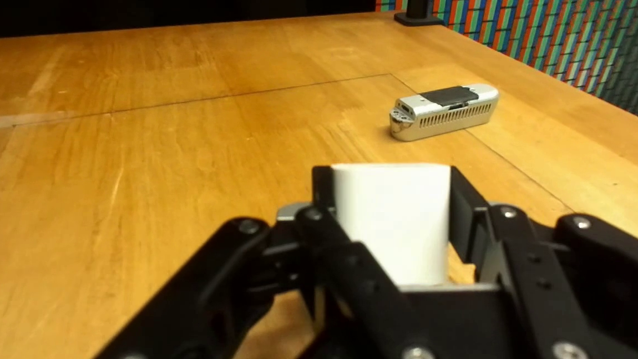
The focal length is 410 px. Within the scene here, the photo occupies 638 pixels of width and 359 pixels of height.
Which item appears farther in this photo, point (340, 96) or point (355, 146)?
point (340, 96)

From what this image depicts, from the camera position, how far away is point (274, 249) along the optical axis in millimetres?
116

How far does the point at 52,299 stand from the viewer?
0.177 m

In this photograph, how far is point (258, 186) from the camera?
0.803 feet

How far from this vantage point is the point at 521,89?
37.0 cm

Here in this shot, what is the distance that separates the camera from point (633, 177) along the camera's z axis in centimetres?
25.7

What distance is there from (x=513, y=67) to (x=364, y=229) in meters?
0.360

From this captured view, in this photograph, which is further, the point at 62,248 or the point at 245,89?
the point at 245,89

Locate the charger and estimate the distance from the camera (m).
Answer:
(394,224), 0.137 m

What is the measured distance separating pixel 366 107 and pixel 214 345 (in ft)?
0.911

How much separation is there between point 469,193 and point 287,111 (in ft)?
0.693

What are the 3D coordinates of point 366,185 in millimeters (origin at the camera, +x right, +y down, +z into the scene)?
(16, 2, 137)

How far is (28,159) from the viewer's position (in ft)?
0.873

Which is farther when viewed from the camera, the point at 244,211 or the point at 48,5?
the point at 48,5

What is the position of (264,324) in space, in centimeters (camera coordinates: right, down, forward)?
(-2.2, 5.9, 16.7)

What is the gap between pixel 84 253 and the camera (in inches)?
7.82

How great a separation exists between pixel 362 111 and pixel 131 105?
0.618 feet

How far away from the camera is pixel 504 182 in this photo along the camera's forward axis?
251mm
